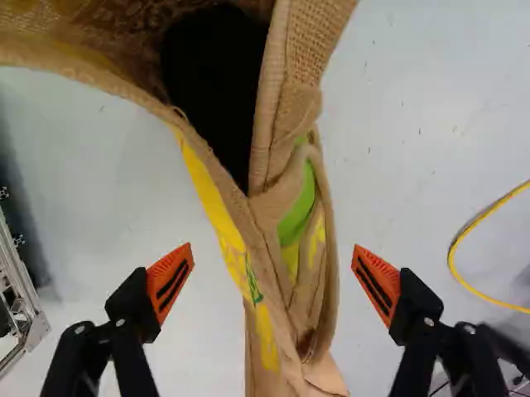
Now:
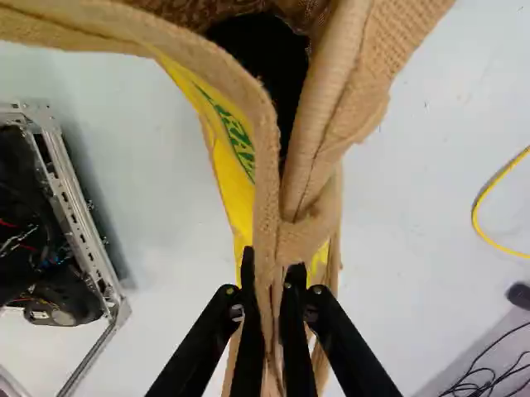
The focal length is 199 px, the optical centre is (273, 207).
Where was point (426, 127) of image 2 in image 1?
[417, 156]
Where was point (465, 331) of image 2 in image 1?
hidden
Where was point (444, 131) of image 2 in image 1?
[434, 164]
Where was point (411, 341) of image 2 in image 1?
[372, 376]
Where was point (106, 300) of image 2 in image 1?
[14, 315]
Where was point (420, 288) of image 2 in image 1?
hidden
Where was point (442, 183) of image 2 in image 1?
[425, 218]
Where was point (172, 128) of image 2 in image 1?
[120, 110]
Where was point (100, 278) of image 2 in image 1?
[8, 287]
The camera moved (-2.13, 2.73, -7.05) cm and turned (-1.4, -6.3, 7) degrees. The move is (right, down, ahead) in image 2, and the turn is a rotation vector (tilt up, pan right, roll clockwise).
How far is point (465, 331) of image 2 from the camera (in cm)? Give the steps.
In image 1: hidden, so can't triangulate
Depth by eye ≈ 66.4 cm
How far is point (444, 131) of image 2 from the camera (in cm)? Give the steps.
In image 1: (434, 164)
Lens distortion: small
Without the rotation = (434, 164) rotated by (1.4, 6.3, -7) degrees = (467, 131)
Parallax in x = 467 − 444 = 23 px
Pixels from centre = 467 − 273 = 194 px
Depth = (focal length × move right − pixels from centre × move ahead) ÷ parallax = (199 × (-2.13) − 194 × (-7.05)) ÷ 23 = (-423.87 − (-1367.7)) ÷ 23 = 943.83 ÷ 23 = 41.0 cm
